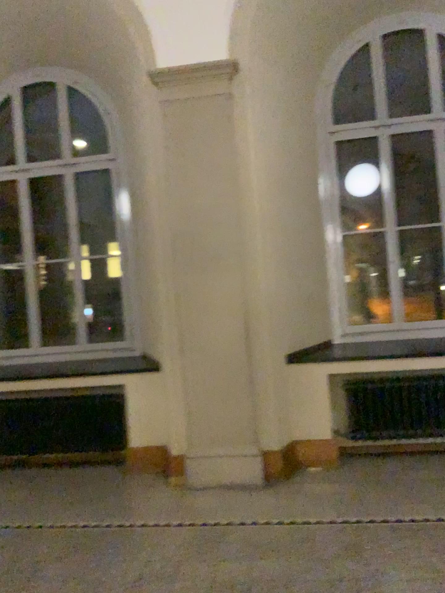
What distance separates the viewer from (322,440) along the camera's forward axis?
4203 mm

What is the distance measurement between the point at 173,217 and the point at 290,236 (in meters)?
1.18

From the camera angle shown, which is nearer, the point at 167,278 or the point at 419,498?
the point at 419,498

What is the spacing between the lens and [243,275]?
12.8 feet

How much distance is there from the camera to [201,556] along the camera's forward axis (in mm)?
2824

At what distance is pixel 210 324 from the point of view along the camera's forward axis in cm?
389

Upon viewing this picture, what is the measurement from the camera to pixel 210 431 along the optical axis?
3895 mm

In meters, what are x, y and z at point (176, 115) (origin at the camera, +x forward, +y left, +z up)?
(3.93, 0.36, 1.38)

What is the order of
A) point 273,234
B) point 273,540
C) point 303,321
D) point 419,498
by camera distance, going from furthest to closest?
1. point 303,321
2. point 273,234
3. point 419,498
4. point 273,540

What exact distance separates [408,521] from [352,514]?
34cm

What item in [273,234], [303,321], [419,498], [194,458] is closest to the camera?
[419,498]

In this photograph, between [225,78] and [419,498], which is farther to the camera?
[225,78]

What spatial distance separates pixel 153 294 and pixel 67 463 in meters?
1.78

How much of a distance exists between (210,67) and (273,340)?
2.23 meters

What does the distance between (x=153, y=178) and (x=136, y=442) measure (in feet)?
7.59

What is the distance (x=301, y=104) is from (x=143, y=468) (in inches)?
147

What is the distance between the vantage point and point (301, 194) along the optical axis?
4.89 metres

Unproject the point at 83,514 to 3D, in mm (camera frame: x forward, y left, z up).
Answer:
(3488, 970, -1576)

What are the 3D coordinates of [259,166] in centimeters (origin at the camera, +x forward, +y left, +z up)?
(412, -32, 102)

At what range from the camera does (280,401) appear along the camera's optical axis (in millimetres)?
4070

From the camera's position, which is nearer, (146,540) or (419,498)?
(146,540)

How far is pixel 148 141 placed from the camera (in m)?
4.04

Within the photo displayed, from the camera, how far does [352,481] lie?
3.74 m
